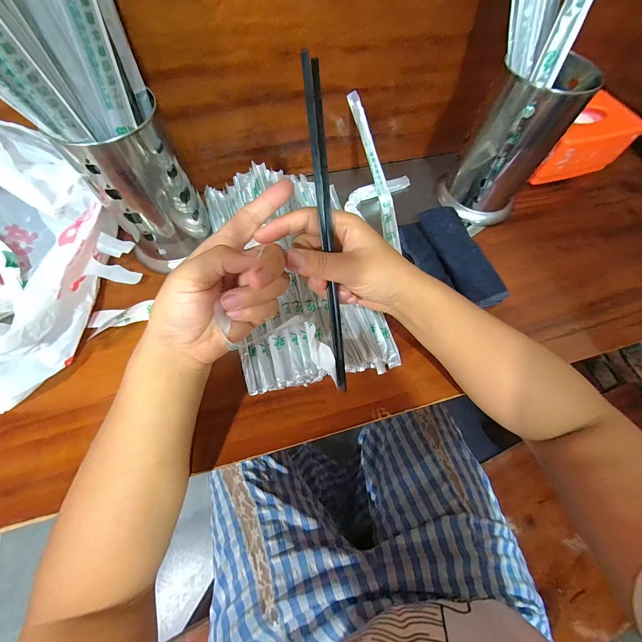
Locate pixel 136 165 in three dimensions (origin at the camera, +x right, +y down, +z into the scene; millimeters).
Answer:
(-181, -153, 277)

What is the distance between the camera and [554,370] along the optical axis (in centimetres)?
27.4

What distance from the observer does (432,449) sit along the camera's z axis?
482 millimetres

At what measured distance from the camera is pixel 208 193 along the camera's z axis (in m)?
0.389

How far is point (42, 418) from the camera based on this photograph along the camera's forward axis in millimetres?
302

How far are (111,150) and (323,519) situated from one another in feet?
1.867

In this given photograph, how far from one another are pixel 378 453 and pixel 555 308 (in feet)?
1.670

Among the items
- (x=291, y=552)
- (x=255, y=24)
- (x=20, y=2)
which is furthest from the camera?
(x=291, y=552)

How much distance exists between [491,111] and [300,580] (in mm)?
645

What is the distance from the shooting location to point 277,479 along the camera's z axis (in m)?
0.495

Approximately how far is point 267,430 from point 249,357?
8.0 centimetres

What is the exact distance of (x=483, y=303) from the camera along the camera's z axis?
35.2 centimetres

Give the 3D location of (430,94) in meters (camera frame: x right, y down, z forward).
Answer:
(0.151, -0.312, 0.389)

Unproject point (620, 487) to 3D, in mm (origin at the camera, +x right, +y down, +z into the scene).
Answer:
(233, 129, 220)

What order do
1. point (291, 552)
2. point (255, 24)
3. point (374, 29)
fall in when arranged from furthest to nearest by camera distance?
point (291, 552)
point (374, 29)
point (255, 24)

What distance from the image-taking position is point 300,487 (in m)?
0.511

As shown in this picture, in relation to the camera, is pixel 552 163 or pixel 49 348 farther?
pixel 552 163

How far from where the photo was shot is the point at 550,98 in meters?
0.295

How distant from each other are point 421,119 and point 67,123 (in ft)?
1.380

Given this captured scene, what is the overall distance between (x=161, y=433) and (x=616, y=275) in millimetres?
689

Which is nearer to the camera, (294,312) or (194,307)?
(194,307)

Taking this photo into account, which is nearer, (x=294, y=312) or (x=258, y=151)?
(x=294, y=312)

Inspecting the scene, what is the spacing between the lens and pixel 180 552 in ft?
2.679
